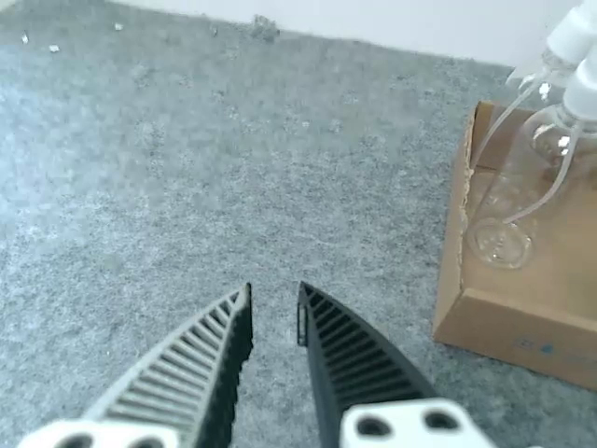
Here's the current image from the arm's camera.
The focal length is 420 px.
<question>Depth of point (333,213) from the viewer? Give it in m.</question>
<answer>0.307 meters</answer>
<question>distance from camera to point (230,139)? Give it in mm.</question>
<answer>352 millimeters</answer>
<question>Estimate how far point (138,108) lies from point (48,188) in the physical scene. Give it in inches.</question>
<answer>4.2 inches</answer>
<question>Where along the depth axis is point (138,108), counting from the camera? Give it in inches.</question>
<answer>14.6 inches</answer>
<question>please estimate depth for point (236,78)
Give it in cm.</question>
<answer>40.4 centimeters</answer>
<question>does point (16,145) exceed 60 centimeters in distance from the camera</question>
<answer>No</answer>
